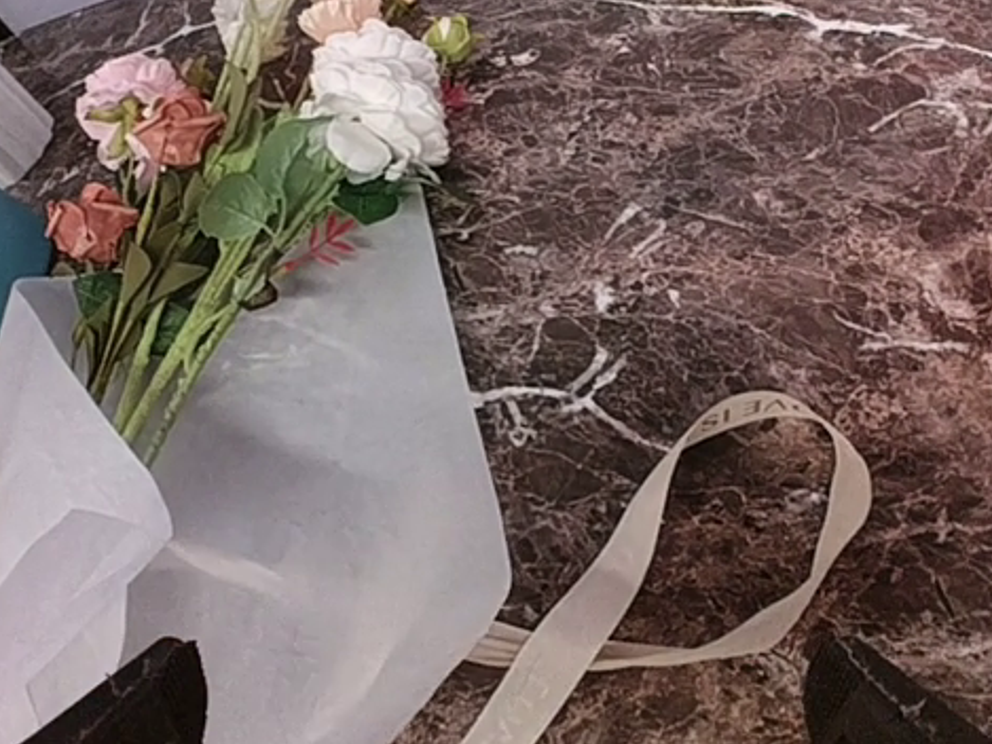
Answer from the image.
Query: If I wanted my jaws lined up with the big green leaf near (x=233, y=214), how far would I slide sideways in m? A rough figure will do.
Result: left 0.12
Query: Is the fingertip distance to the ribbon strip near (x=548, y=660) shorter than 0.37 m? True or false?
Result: true
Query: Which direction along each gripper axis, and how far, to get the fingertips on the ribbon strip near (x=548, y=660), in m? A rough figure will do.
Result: right 0.02 / down 0.13 / forward 0.10
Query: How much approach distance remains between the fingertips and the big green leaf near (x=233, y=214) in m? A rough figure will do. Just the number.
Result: 0.24
